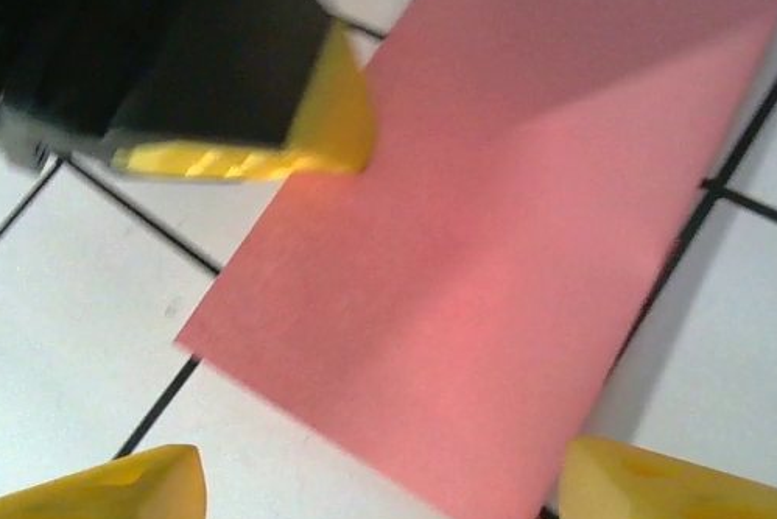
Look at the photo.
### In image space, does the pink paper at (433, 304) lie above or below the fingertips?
above

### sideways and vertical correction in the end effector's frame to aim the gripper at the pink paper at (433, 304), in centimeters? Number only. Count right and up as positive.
[+1.7, -2.1]

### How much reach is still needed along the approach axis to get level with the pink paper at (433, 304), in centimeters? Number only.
8.4

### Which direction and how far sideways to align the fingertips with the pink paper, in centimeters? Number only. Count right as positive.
+1.7

